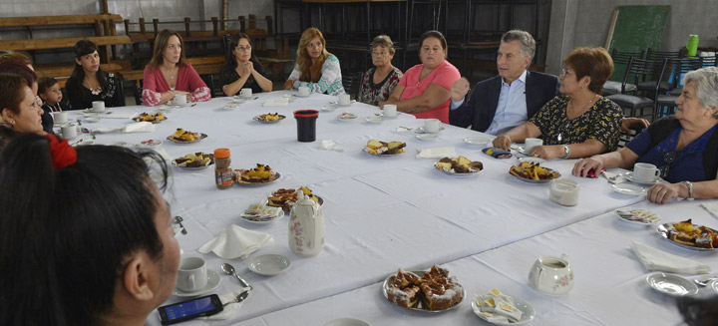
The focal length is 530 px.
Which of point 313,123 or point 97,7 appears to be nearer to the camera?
point 313,123

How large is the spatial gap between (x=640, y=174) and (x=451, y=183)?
731 millimetres

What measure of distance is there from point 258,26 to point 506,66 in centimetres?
730

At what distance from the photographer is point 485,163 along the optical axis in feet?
7.80

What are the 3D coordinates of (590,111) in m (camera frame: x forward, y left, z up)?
(2.70, -1.18, 0.26)

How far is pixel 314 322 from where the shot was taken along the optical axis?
1.19 m

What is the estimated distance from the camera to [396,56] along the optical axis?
324 inches

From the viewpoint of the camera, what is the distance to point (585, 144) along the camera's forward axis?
2.55 m

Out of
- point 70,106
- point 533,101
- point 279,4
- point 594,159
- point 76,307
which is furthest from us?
point 279,4

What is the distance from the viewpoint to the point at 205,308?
3.99 feet

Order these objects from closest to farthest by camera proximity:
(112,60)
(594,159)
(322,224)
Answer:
(322,224)
(594,159)
(112,60)

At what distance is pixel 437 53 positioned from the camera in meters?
3.92

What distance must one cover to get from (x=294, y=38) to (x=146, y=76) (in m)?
5.56

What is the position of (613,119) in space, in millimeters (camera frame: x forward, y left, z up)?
(2619, -1261, 217)

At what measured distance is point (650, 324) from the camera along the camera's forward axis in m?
1.17

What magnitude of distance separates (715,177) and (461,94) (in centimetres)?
159

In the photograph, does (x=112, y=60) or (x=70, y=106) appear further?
(x=112, y=60)

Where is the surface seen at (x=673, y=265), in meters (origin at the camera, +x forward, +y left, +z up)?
(1.39, -0.82, -0.27)

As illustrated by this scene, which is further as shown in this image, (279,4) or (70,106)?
(279,4)

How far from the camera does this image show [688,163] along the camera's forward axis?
2238 mm

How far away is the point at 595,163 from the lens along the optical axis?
2156 millimetres

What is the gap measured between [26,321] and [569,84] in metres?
2.59

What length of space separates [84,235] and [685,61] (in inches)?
264
